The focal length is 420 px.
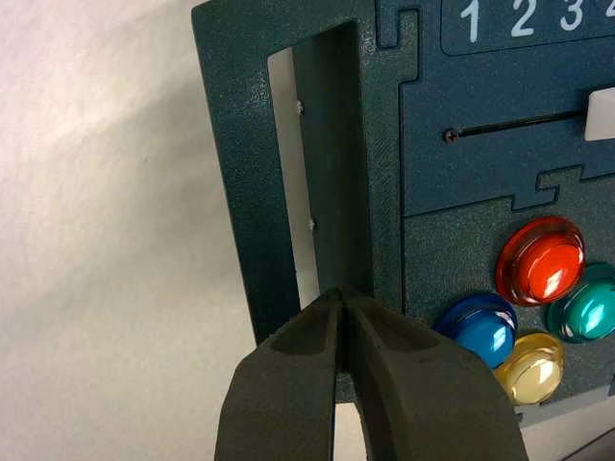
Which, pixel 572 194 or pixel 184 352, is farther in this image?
pixel 184 352

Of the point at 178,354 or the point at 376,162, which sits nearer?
the point at 376,162

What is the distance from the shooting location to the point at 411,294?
0.129 metres

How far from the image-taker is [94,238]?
184 millimetres

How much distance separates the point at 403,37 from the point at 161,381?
0.203 m

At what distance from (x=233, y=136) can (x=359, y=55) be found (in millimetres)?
35

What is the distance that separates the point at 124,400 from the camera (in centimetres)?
22.0

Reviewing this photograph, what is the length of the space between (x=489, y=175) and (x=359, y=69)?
50mm

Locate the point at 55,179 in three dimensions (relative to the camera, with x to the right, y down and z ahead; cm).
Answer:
(-10.4, -2.1, 17.1)

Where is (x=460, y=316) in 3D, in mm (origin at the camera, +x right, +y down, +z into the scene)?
(50, 28, 134)

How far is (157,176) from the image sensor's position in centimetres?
18.1

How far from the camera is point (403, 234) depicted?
12.0cm

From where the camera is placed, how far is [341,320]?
0.118 metres

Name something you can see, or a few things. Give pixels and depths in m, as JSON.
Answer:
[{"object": "blue button", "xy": [481, 329], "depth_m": 0.133}]

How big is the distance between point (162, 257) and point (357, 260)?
10.5 cm

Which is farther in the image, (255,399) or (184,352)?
(184,352)

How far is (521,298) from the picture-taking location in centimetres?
13.4

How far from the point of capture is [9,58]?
0.497 ft
